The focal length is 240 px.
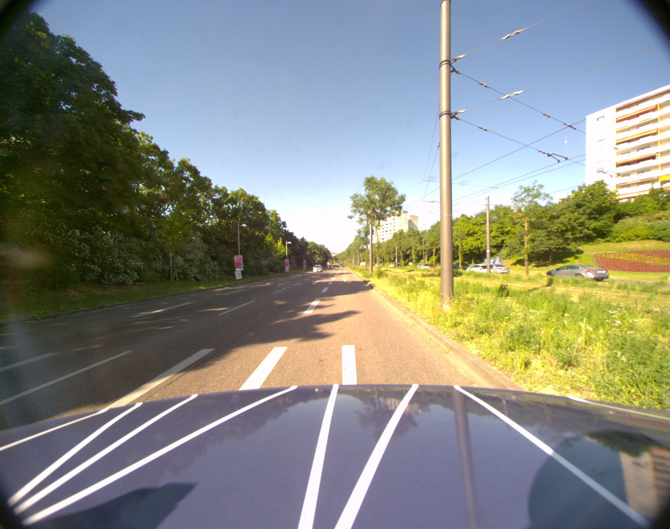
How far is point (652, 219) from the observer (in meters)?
33.7

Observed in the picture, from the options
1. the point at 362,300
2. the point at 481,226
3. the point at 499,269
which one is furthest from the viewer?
the point at 481,226

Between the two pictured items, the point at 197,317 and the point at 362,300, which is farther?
the point at 362,300

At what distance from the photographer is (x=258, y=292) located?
15915 millimetres

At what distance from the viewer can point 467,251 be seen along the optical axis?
48.9 metres

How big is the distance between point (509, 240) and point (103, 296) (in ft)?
183

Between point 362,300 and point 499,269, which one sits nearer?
point 362,300

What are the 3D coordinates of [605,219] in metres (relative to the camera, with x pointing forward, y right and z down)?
(34.93, 39.92, -7.02)

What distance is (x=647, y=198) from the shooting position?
35873 mm

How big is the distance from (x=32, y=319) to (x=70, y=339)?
12.6ft

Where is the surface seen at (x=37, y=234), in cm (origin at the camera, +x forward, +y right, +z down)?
(1212, -1541, -168)

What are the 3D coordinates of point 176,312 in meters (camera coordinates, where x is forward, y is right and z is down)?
(9.36, -6.37, 1.79)

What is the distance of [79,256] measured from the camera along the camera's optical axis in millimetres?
13264

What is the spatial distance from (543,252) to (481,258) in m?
12.4

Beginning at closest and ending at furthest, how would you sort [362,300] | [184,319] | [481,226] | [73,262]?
[184,319] → [362,300] → [73,262] → [481,226]

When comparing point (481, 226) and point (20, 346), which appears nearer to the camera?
point (20, 346)

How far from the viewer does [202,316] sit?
847 centimetres

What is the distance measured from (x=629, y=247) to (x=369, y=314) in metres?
46.3

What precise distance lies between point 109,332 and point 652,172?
96183mm

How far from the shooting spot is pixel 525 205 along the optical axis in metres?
18.9

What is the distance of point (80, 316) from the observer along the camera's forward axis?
30.1ft

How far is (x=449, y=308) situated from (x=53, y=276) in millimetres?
18936

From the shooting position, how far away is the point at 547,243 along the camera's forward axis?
3181cm
